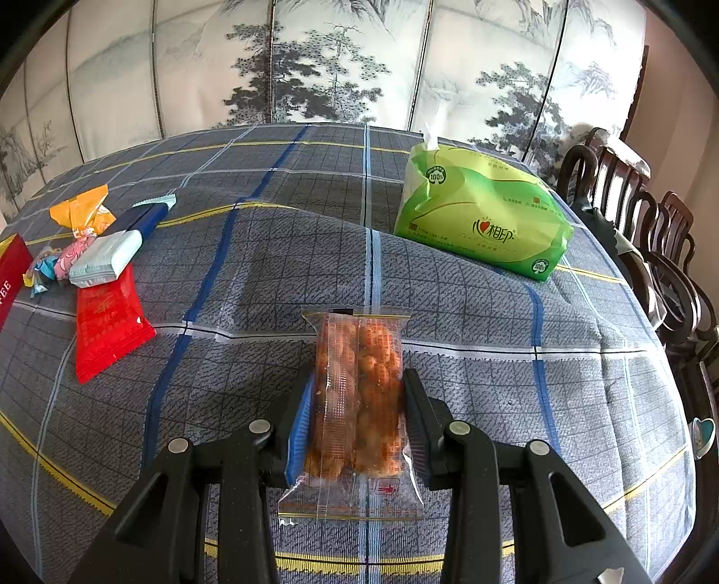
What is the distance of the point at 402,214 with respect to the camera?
190 millimetres

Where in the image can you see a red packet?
(106, 323)

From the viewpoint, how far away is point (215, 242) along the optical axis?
0.596 feet

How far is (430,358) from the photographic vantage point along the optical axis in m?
0.139

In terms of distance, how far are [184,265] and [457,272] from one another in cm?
18.3

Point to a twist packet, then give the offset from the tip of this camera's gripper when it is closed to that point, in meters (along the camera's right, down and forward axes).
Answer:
(357, 391), offset (-0.001, -0.003, -0.026)

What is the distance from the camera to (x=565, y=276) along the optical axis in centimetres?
20.7

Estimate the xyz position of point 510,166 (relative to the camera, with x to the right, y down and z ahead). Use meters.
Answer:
(0.122, -0.111, 0.177)

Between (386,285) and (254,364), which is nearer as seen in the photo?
(254,364)

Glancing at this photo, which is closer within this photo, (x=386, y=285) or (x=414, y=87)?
(x=386, y=285)

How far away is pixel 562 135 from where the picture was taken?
73.3cm

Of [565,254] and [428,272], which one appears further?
[565,254]

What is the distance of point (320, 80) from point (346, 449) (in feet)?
3.225

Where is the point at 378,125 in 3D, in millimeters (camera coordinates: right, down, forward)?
(73, -643, 835)

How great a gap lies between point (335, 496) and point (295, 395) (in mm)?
49

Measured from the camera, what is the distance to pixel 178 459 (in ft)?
0.182

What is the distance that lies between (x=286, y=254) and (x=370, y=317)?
3.07 inches

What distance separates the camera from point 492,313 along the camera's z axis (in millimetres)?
151

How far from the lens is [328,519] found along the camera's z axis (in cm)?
8.7
